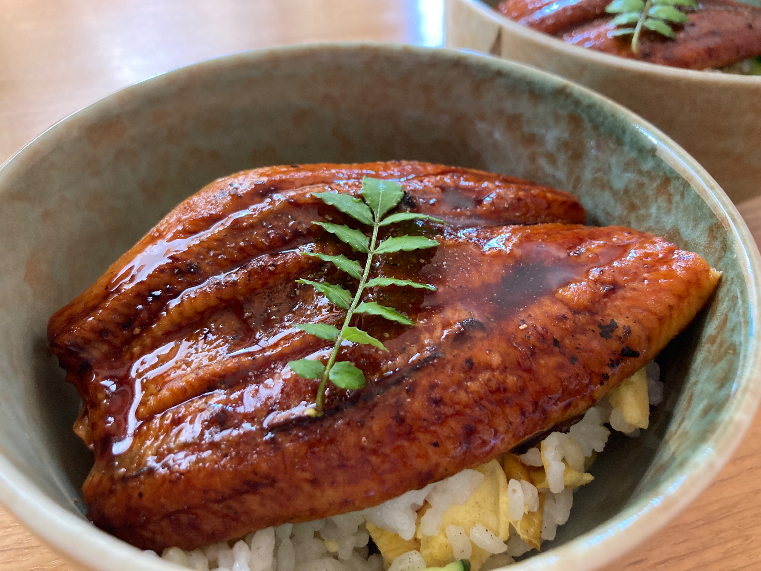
Input: How far are the glazed grilled eel fillet located at (419, 400) and the leaf stem located at (346, 321) from each other, in cm?
Output: 1.8
Input: How broad is the glazed grilled eel fillet located at (419, 400), in cm?
Output: 6.3
Input: Check the length of the glazed grilled eel fillet located at (419, 400). Use cm.
Output: 11.8
